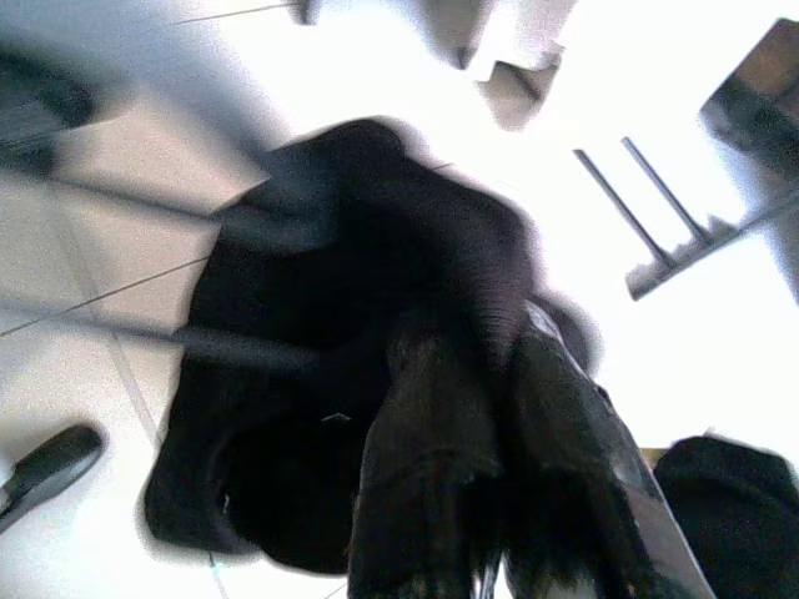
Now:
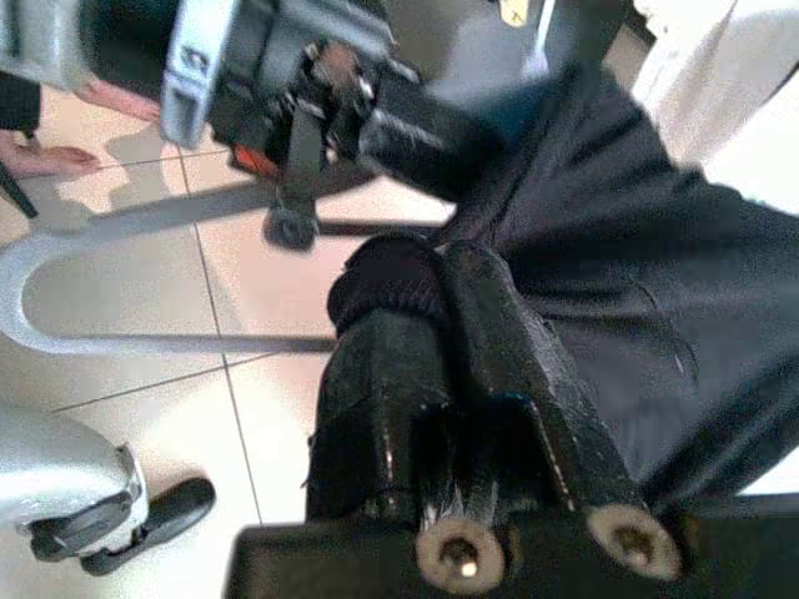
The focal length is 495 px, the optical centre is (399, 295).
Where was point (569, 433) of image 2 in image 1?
on the gripper
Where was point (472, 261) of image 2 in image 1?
on the gripper
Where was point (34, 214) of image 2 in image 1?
out of view
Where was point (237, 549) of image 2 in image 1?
on the gripper
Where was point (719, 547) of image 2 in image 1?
on the gripper
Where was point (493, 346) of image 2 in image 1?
on the gripper
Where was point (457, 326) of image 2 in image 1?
on the gripper
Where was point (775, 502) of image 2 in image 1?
on the gripper
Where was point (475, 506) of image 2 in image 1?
moved
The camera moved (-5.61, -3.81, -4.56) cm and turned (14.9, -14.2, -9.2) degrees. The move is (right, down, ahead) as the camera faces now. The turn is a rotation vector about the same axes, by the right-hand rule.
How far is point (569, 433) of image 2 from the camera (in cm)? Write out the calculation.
Same point in image 1: it moves with the camera, so can't triangulate
Depth ≈ 5.9 cm
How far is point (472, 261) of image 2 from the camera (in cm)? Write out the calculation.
Same point in image 1: it moves with the camera, so can't triangulate
Depth ≈ 7.9 cm
